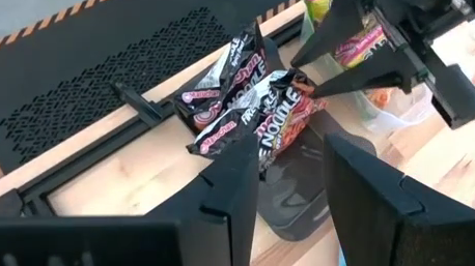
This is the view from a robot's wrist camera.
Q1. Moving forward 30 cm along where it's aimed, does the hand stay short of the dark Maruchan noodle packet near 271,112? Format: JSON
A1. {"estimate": false}

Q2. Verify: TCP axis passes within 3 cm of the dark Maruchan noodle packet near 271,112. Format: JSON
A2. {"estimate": false}

